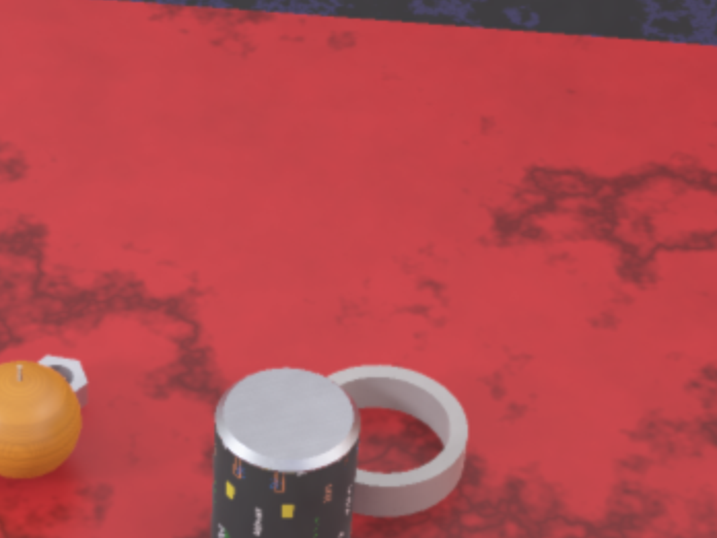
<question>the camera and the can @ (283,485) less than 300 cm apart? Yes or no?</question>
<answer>yes</answer>
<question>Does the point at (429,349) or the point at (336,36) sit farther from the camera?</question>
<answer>the point at (336,36)</answer>
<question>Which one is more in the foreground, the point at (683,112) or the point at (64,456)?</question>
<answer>the point at (64,456)</answer>
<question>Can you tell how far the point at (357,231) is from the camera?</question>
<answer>153 cm</answer>
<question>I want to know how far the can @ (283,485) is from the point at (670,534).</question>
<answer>24 cm</answer>
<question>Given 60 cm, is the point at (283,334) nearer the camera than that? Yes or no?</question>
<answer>no</answer>
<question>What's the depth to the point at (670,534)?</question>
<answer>135 cm</answer>
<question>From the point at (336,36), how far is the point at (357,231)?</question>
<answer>20 cm</answer>
